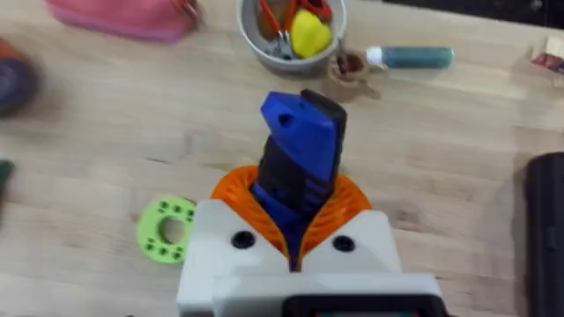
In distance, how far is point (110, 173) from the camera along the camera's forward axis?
46.6 cm

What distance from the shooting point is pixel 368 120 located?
495mm

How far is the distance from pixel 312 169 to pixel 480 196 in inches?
16.59

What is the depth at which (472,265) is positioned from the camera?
1.480 ft

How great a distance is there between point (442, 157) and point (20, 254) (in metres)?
0.614

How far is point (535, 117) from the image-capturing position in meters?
0.506

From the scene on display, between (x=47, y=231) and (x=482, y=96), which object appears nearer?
(x=47, y=231)

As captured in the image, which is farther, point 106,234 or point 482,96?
point 482,96

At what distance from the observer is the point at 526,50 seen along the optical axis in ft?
1.744

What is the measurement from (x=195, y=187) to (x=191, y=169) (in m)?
0.028

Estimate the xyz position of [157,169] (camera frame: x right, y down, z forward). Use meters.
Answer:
(-0.187, 0.023, 0.469)

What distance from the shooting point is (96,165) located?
467 millimetres

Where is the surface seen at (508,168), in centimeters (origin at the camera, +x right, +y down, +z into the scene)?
(33.5, 2.3, 48.6)

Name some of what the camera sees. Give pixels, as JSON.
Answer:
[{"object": "blue handle", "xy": [298, 163]}]

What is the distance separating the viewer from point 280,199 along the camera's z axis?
0.539 feet

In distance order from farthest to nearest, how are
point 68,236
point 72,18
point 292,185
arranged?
point 72,18, point 68,236, point 292,185

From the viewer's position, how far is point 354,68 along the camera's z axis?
1.468ft

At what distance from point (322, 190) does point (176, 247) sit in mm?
329
